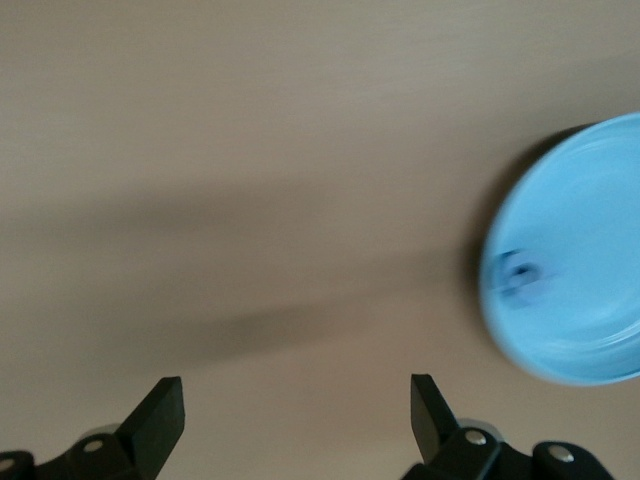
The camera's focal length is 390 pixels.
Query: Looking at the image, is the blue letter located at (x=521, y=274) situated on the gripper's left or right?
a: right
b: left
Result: a
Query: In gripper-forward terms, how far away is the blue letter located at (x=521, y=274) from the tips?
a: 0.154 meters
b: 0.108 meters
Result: b
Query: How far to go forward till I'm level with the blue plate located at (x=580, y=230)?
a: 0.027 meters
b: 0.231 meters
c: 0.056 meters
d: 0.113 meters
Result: d
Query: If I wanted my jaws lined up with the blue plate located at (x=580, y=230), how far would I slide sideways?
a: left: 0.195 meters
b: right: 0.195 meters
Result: b
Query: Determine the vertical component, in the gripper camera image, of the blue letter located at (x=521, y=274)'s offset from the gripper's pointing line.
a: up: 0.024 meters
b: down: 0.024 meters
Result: a
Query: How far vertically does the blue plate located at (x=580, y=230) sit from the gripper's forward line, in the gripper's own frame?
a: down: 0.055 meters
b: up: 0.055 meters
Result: b
